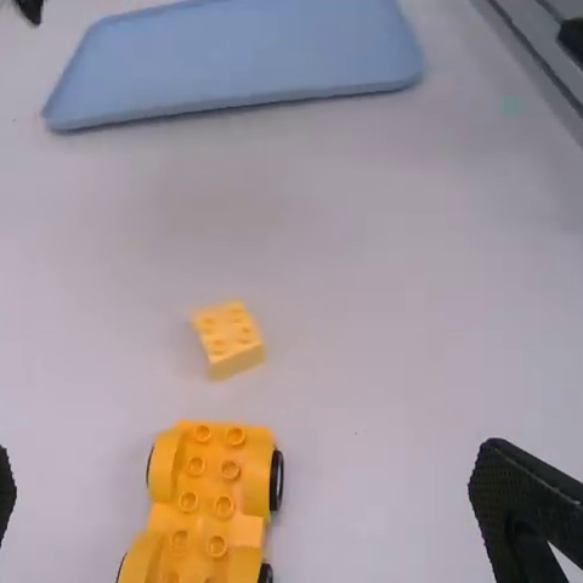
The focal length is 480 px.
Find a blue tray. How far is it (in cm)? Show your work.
Location: (243, 62)
Endpoints: (62, 74), (412, 31)
Apparent span = √((412 − 62)² + (74 − 31)²) = 353 px
True span ≈ 38.6 cm
Depth = focal length × true span ÷ apparent span = 480 × 38.6 ÷ 353 = 52.5 cm
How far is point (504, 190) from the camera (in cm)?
33.8
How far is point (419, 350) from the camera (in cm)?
26.7
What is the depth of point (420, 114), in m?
0.41
